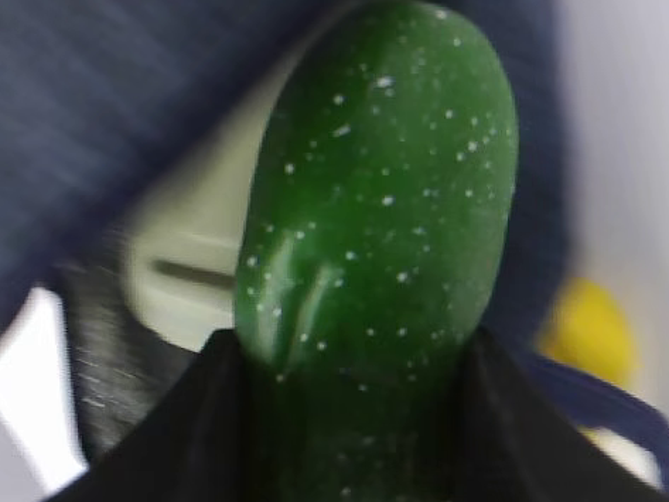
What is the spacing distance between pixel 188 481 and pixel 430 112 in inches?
2.24

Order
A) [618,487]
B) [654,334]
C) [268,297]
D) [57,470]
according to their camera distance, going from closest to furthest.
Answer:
1. [618,487]
2. [268,297]
3. [654,334]
4. [57,470]

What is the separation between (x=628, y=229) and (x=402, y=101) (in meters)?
0.154

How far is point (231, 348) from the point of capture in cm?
10.7

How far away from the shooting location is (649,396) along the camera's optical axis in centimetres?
21.9

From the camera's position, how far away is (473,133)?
3.94 inches

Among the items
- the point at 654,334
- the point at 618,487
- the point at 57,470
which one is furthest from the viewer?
the point at 57,470

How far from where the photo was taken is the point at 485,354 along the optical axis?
0.343 ft

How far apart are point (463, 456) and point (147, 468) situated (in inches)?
1.91

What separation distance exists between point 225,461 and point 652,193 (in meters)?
0.174

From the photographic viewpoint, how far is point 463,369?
0.342 feet

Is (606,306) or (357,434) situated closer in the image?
(357,434)

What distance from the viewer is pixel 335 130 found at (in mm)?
97

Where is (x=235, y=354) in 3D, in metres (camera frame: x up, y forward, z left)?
(-0.016, 0.106, 0.015)

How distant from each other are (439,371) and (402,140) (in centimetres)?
3.4

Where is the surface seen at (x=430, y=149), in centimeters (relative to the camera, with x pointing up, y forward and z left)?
(1.4, 9.7, -1.4)

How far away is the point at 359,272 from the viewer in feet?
0.313

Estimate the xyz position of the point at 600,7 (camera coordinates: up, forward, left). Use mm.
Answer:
(78, 220, -85)

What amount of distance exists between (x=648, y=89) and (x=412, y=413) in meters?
0.164

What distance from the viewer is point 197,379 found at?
9.7cm

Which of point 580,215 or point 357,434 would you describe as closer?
point 357,434

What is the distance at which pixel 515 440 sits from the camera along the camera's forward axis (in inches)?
3.26

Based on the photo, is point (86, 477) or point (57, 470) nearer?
point (86, 477)
